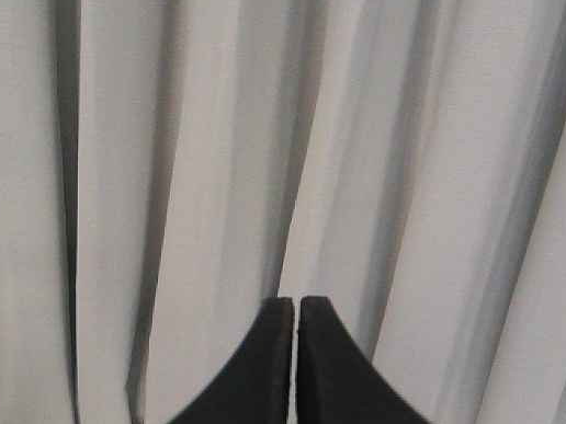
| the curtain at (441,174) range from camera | 49.1 centimetres |
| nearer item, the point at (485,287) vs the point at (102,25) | the point at (102,25) |
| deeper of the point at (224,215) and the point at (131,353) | the point at (131,353) |
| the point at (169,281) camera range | 57.3 centimetres |
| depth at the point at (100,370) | 62.3 centimetres |
